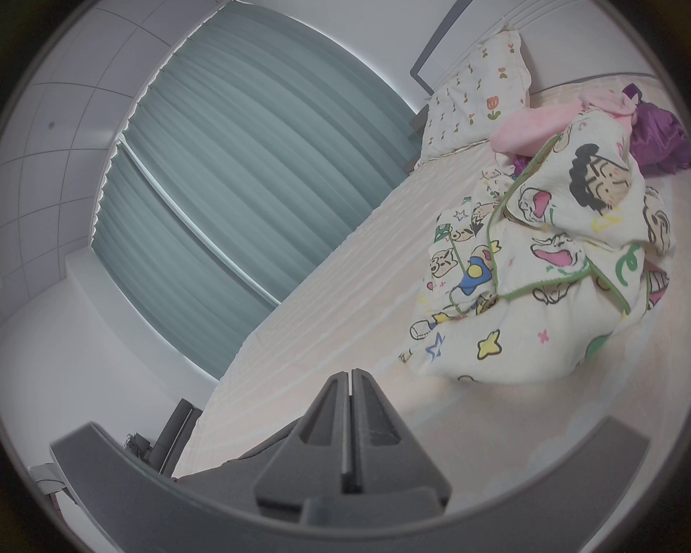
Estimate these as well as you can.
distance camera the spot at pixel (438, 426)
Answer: It's about 0.107 m away.
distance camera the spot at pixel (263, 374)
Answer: It's about 0.472 m away.
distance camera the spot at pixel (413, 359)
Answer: It's about 0.158 m away.
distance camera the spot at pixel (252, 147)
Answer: It's about 1.075 m away.
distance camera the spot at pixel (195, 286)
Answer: It's about 1.441 m away.
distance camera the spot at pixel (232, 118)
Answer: It's about 0.973 m away.
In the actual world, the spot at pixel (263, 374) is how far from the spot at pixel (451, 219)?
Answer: I get 0.590 m.
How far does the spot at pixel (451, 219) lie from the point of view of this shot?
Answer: The depth is 0.276 m.
